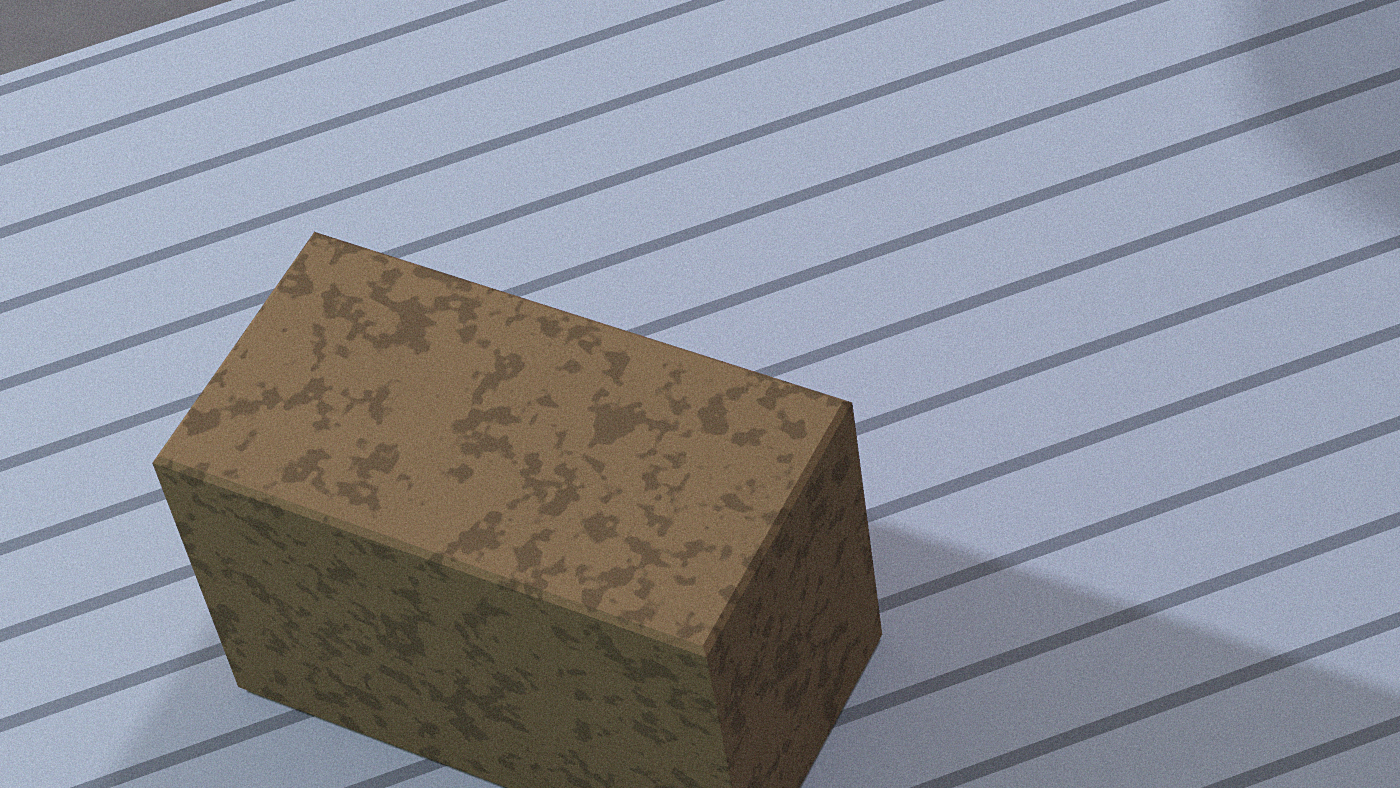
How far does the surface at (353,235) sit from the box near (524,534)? ~113 mm.
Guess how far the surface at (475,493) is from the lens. ~431 mm.
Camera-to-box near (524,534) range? ~426 mm.
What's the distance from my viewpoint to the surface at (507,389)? ~440 mm.
